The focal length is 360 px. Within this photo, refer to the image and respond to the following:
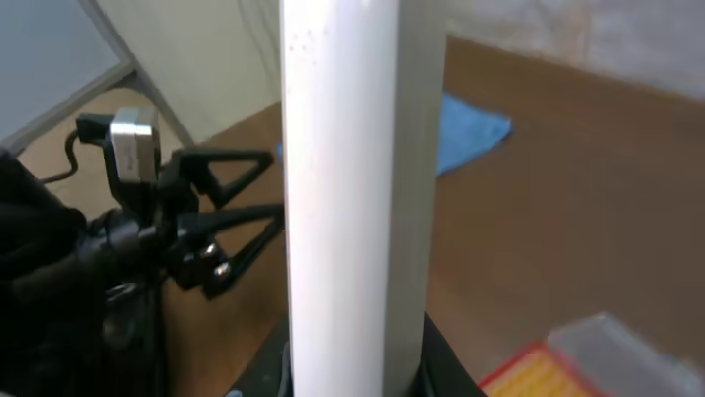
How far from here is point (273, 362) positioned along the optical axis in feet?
0.236

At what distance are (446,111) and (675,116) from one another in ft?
0.990

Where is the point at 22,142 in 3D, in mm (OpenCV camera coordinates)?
(-1065, -182, 1158)

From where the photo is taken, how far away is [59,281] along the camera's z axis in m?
0.275

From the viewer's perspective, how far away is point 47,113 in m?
1.209

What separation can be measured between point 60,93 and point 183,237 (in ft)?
4.527

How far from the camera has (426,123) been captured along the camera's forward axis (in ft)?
0.198

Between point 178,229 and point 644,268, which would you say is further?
point 644,268

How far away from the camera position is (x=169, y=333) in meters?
0.459

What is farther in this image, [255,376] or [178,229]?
[178,229]

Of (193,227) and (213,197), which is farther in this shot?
(213,197)

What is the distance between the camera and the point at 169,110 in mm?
1576

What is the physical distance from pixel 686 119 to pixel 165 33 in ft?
5.633

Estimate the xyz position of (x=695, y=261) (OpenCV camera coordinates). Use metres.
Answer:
(0.313, 0.058, 0.329)

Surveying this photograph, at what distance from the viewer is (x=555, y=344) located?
12.36 inches

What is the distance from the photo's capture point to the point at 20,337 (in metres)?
0.278

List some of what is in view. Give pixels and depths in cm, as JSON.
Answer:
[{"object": "tip box", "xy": [530, 371], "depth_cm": 25.4}]
